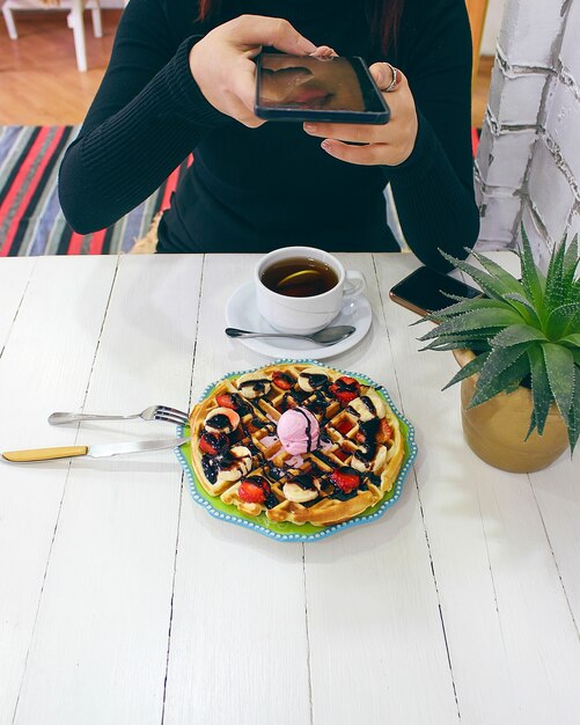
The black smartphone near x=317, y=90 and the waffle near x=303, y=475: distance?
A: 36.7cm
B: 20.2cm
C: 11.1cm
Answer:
A
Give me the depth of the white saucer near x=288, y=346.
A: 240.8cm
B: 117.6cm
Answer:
B
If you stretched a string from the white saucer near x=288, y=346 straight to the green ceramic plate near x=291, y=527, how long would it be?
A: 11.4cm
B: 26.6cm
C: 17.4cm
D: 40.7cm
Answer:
B
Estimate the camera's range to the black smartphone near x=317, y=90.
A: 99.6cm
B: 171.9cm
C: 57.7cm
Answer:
A
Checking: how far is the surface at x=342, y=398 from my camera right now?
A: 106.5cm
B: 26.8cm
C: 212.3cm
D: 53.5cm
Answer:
A
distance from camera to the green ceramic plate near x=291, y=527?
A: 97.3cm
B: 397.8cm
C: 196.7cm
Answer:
A
